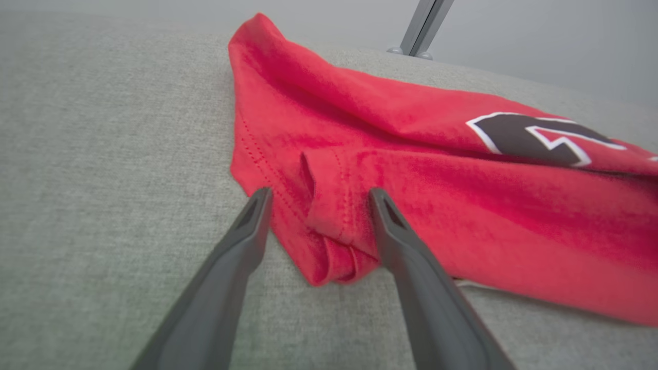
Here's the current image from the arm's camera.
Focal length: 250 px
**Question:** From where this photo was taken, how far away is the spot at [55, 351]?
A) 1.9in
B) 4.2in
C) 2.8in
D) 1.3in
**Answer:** C

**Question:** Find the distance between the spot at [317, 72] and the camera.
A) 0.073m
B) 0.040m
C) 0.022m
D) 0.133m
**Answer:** D

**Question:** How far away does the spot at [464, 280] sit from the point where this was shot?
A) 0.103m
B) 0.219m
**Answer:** A

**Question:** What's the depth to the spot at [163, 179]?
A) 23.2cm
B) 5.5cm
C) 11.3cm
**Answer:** C

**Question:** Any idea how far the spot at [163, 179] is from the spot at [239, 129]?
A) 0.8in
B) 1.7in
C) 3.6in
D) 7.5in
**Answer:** B

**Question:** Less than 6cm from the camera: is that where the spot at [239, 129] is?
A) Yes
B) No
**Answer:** B

